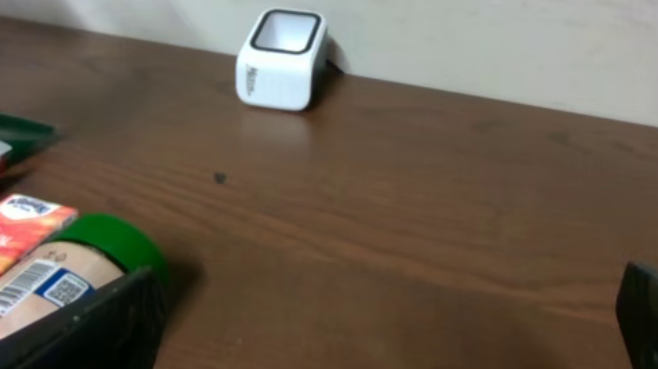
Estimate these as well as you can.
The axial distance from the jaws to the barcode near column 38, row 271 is 9.6 centimetres.
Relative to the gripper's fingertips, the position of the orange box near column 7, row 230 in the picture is higher.
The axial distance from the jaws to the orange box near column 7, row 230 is 16.4 centimetres.
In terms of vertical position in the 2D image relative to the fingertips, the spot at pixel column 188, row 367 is further down.
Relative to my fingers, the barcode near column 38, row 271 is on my left.
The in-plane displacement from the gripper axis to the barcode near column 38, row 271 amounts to 16.8 centimetres to the left and 7.4 centimetres down.
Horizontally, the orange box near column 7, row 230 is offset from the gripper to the left.
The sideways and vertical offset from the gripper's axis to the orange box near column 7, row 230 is 24.6 centimetres to the left and 9.9 centimetres down.
